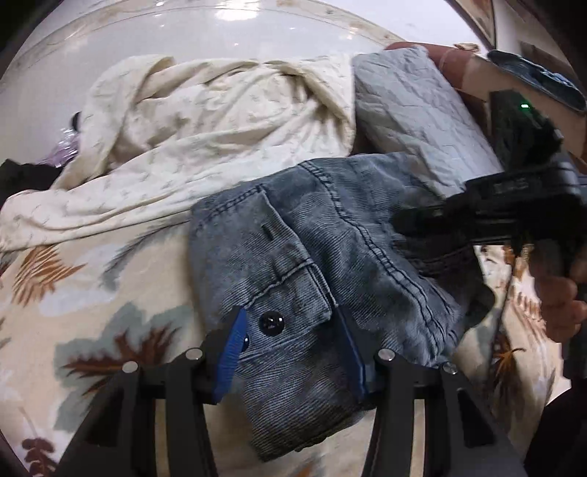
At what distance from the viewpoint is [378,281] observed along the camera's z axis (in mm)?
114

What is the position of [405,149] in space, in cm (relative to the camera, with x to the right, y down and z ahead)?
(24.5, -22.0, 39.9)

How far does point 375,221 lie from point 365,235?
2.3 centimetres

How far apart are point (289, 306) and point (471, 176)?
498 mm

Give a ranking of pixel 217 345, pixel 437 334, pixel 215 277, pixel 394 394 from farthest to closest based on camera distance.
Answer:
1. pixel 215 277
2. pixel 437 334
3. pixel 217 345
4. pixel 394 394

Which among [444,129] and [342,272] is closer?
[342,272]

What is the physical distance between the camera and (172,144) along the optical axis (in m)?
0.323

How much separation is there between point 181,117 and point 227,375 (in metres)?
0.426

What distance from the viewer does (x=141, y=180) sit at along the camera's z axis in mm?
298

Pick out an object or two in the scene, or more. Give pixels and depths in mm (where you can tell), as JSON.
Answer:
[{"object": "faded blue denim pants", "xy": [330, 257], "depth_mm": 125}, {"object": "crumpled cream sheet", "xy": [220, 128], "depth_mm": 370}, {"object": "leaf-printed cream bedspread", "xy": [91, 294]}]

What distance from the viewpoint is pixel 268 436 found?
83 millimetres

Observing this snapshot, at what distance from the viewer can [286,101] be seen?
42.0 centimetres

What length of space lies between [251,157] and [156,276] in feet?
0.875

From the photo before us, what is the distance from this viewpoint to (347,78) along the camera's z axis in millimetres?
414

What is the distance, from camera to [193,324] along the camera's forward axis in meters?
0.170

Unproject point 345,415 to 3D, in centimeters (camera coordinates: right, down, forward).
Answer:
(2.5, 7.4, 8.1)

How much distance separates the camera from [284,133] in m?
0.411

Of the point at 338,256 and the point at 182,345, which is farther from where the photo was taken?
the point at 182,345
